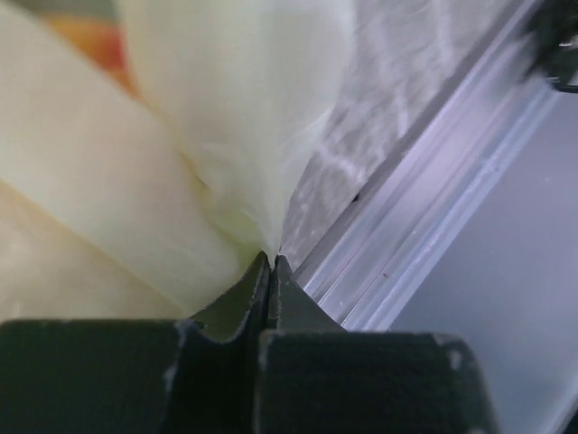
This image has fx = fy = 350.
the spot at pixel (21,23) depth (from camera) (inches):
5.1
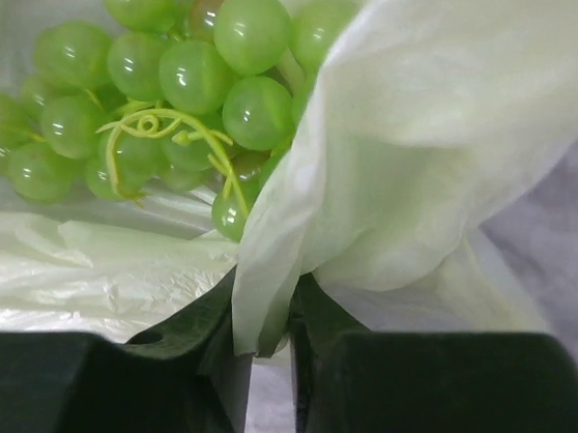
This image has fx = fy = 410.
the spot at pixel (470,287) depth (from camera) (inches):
5.4
